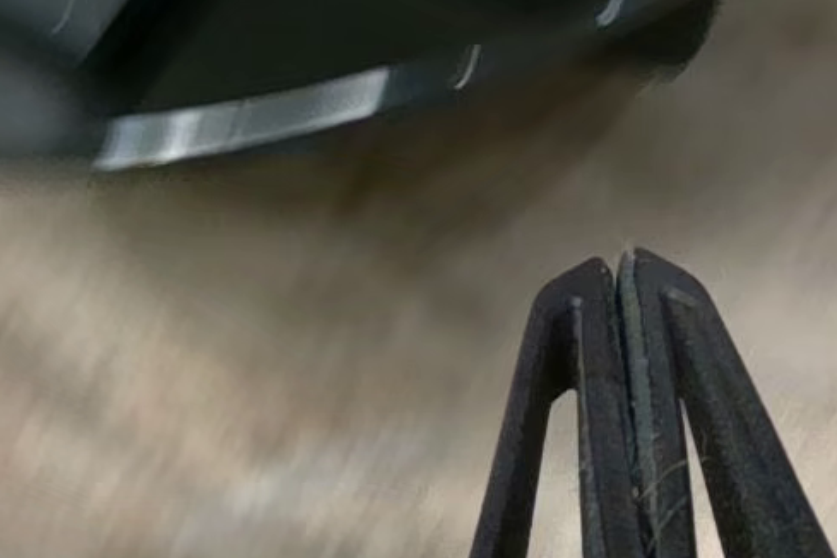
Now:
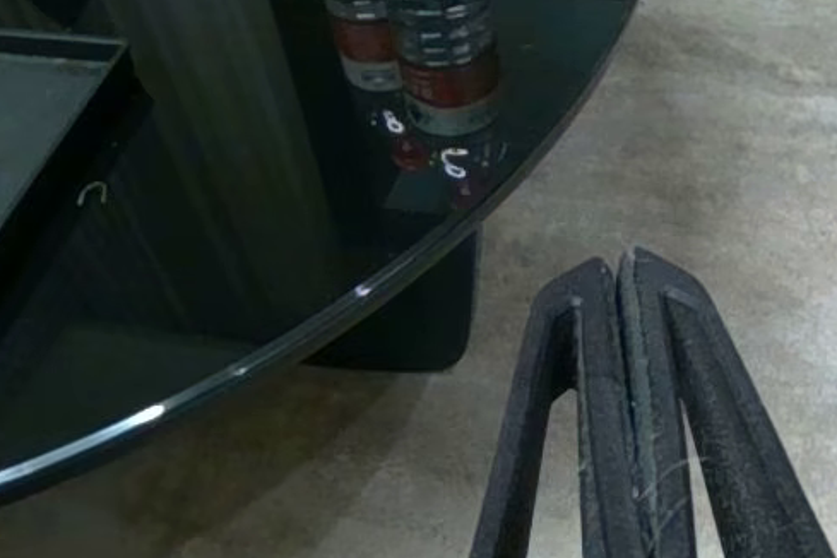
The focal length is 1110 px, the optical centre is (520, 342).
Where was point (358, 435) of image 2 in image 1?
[562, 128]
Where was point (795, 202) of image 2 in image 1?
out of view
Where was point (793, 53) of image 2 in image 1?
out of view
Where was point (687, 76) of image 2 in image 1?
out of view
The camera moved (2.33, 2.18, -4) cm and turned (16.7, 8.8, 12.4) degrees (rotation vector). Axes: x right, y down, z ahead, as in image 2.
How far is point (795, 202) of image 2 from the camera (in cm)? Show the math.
Same point in image 1: out of view, so can't triangulate
Depth by eye: about 107.8 cm
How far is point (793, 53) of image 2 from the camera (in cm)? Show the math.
Same point in image 1: out of view, so can't triangulate
Depth by eye: about 120.3 cm
